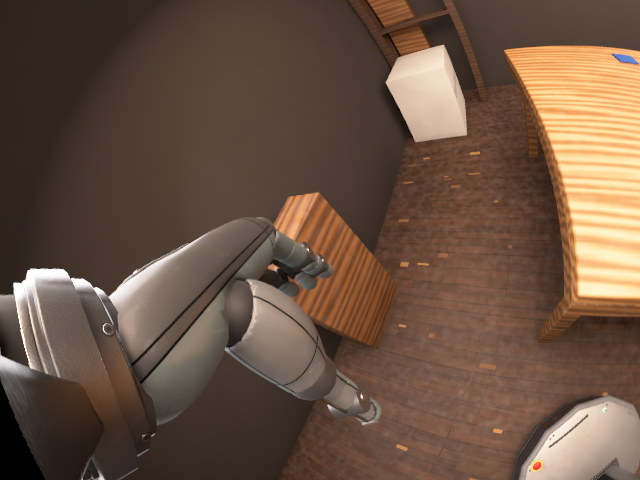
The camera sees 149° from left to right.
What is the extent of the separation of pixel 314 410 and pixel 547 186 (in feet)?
6.68

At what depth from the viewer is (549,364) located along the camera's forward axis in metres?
0.67

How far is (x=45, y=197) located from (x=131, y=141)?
34.3cm

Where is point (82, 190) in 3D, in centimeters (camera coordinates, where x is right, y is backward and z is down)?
(-71.7, -48.4, -14.9)

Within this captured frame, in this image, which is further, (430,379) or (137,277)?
(430,379)

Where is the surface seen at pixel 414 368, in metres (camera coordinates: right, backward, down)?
(0.489, -1.088, 0.664)

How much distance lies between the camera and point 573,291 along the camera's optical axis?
0.32 meters

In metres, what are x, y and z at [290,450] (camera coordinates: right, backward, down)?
(-0.182, -1.122, 1.302)

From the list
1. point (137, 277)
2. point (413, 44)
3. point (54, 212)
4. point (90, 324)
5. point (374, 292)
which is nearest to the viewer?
point (90, 324)

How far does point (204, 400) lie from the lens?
0.78m

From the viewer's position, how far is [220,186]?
856 mm

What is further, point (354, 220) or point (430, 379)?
point (354, 220)

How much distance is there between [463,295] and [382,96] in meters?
1.67

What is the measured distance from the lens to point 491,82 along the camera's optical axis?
1785 mm

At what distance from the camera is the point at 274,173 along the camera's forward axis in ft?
3.41

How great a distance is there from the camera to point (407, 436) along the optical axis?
0.89 m

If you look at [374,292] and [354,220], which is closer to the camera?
[374,292]

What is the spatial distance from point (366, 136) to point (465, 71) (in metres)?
1.63

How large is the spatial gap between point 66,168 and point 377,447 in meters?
1.73

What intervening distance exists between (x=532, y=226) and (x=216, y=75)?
1777mm

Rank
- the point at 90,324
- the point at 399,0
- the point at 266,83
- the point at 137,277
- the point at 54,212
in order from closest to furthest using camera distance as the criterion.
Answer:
the point at 90,324, the point at 137,277, the point at 54,212, the point at 266,83, the point at 399,0

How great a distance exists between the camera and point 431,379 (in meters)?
1.00

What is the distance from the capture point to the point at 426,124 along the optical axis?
182.8 cm
